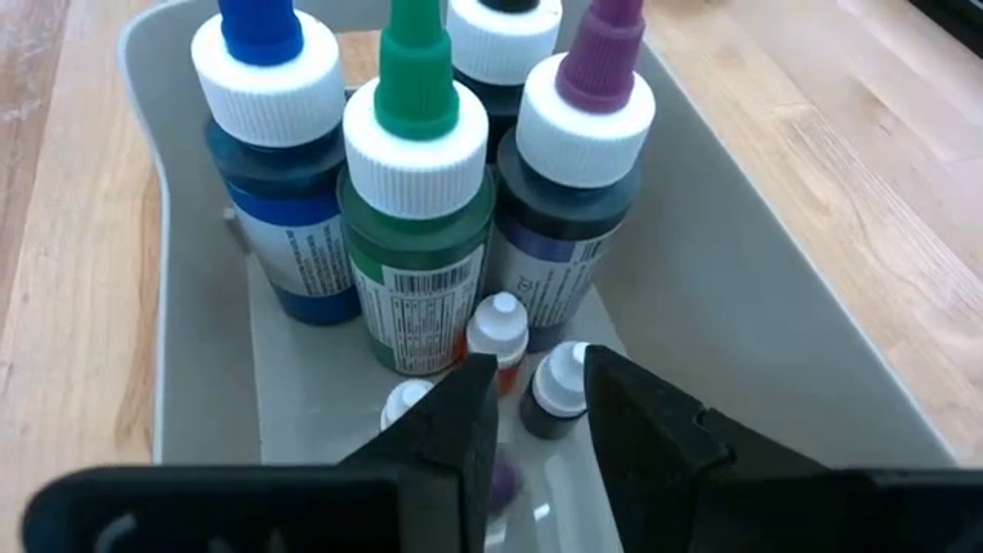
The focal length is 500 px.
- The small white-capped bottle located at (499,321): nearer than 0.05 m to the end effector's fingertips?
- yes
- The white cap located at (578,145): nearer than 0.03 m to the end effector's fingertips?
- no
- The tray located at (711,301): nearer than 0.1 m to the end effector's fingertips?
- yes
